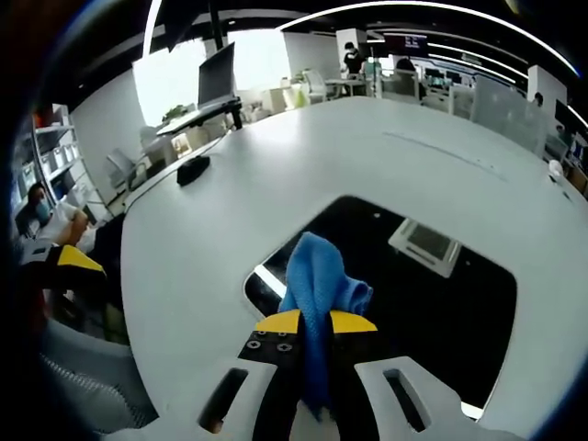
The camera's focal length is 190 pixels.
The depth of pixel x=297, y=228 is 19.9 cm.
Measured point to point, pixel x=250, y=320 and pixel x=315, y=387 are 7.9 cm apart.
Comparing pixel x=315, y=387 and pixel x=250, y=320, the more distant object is pixel x=250, y=320.
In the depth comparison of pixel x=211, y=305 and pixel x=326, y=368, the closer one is pixel x=326, y=368.
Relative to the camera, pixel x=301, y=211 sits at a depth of 21.7 cm.
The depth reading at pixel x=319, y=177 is 26.5 cm.
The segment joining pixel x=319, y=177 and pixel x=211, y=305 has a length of 20.8 cm.
